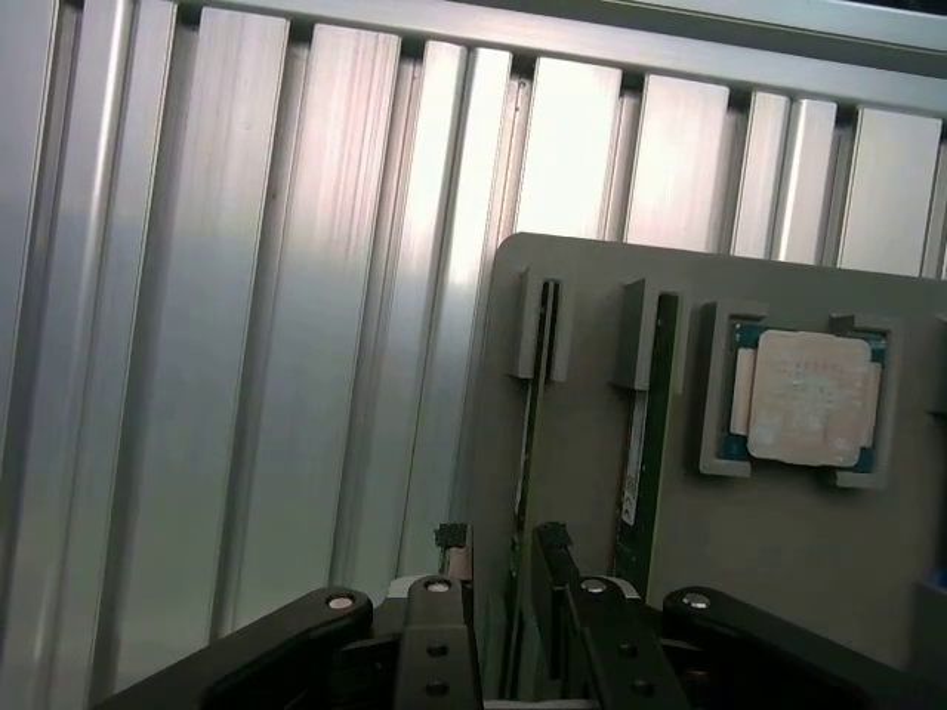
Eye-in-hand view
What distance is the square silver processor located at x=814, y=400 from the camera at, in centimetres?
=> 18.9
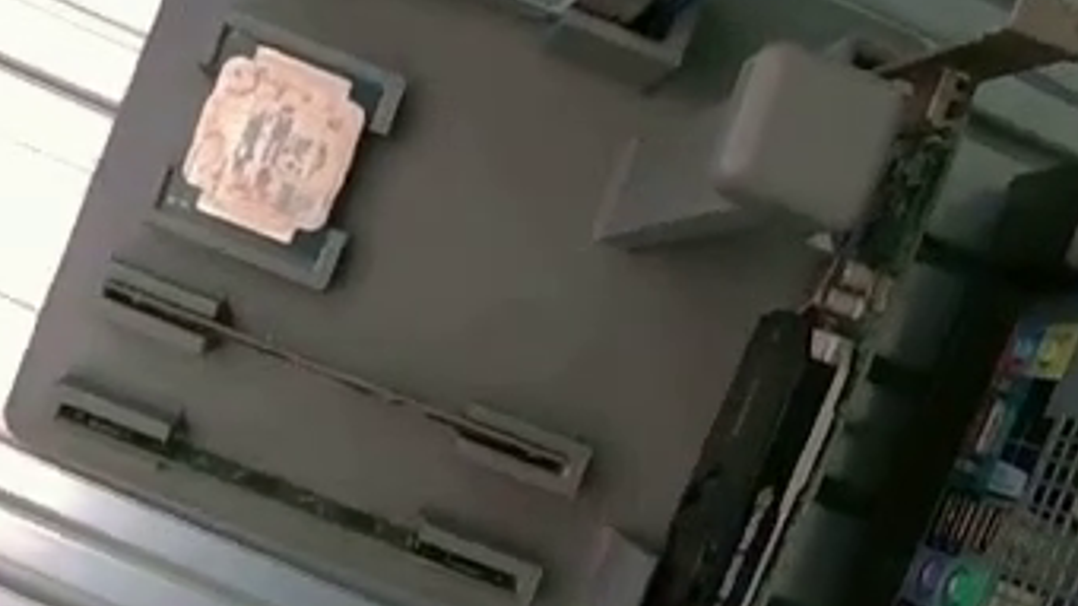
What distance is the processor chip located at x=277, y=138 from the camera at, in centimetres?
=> 34.8
